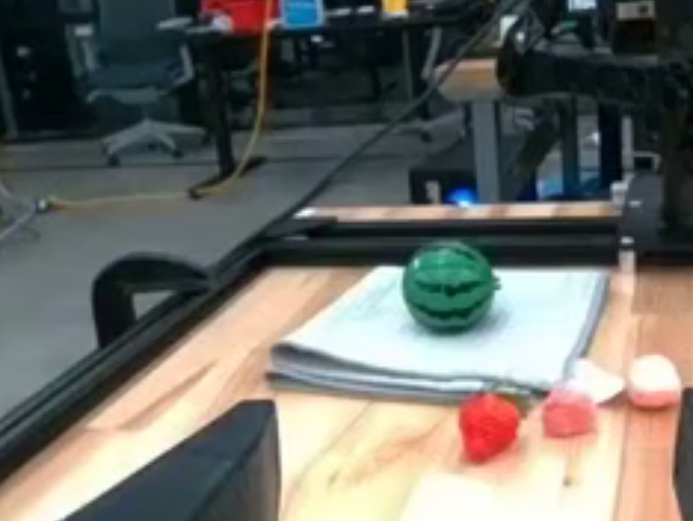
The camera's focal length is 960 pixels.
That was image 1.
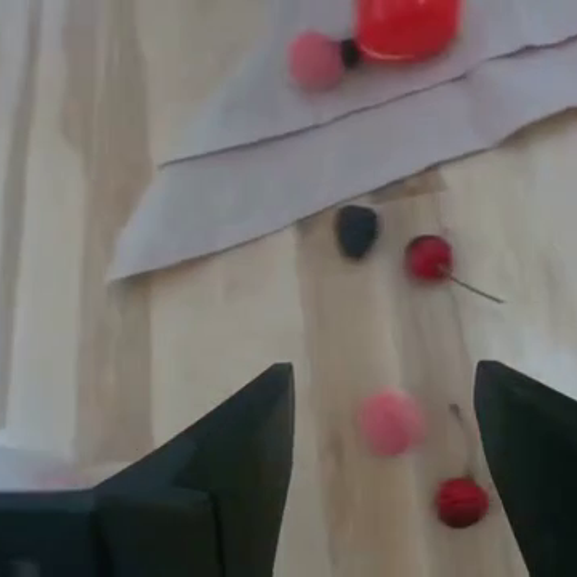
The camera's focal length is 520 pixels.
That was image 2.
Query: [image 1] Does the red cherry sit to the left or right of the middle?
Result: right
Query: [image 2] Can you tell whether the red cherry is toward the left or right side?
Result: right
